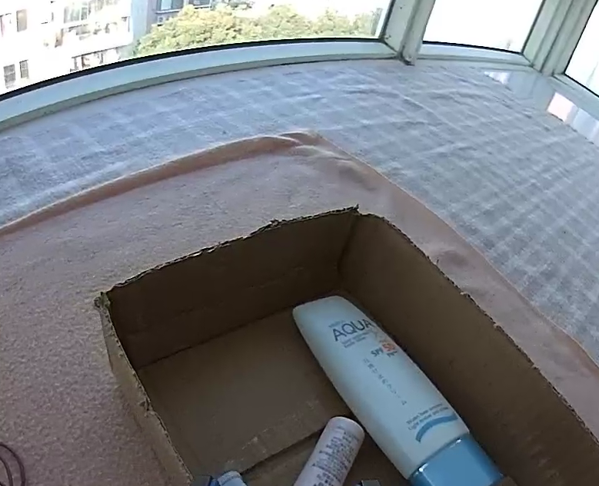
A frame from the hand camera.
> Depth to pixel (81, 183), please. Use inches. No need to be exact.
14
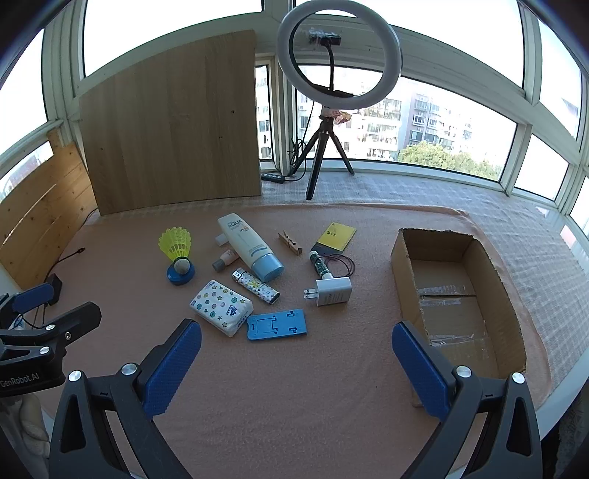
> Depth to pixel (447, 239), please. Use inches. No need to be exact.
13
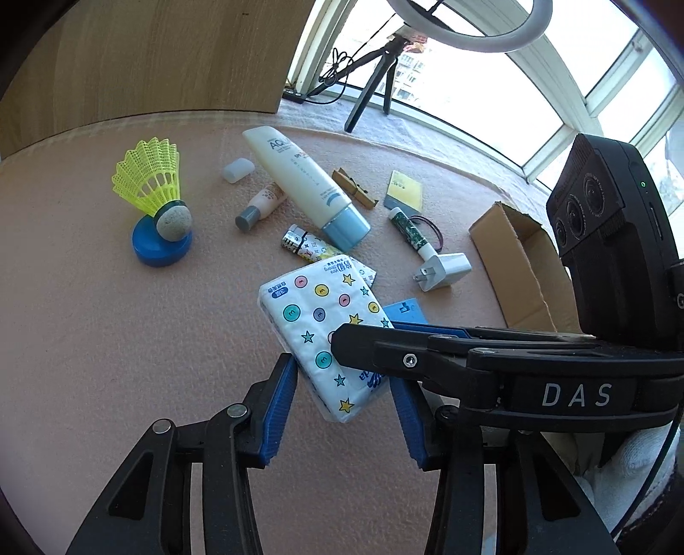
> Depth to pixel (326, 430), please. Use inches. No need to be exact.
6
